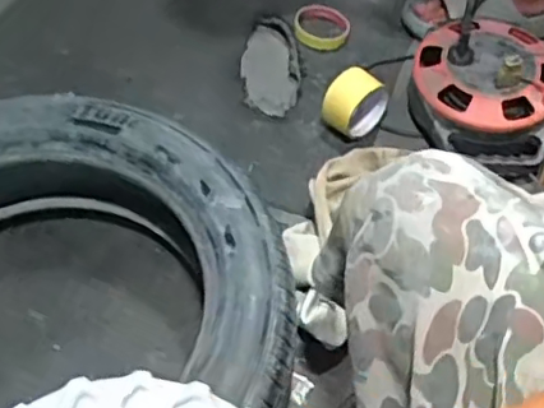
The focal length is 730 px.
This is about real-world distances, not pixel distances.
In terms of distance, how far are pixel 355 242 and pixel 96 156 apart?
1.444 ft

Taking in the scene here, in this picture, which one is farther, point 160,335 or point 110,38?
point 110,38

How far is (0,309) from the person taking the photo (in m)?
0.872

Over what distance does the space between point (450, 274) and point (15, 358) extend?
1.889 feet

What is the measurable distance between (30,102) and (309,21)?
18.19 inches

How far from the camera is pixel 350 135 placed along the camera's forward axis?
99.7 cm

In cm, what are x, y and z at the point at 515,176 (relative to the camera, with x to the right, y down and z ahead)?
(31.7, -3.6, 92.0)

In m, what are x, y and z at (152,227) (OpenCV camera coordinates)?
(-0.139, 0.028, 0.880)

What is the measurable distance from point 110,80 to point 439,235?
0.730 m

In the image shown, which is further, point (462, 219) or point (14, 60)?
point (14, 60)

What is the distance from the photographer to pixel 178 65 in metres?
1.062

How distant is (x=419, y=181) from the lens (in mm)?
443

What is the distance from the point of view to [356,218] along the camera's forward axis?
45.0 centimetres

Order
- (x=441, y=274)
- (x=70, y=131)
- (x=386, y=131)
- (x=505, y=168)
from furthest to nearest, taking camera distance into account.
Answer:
(x=386, y=131) > (x=505, y=168) > (x=70, y=131) > (x=441, y=274)

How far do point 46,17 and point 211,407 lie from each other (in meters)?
0.820

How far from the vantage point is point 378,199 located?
449 millimetres

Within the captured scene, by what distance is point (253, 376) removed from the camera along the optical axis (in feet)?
2.114

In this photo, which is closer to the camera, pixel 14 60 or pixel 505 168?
pixel 505 168

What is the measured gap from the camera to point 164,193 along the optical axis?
0.785 m

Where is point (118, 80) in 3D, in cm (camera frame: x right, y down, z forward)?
(-21.4, -17.3, 105.3)

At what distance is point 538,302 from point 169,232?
53.3cm

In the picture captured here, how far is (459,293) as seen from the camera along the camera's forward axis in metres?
0.419

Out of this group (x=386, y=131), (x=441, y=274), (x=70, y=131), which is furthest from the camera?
(x=386, y=131)
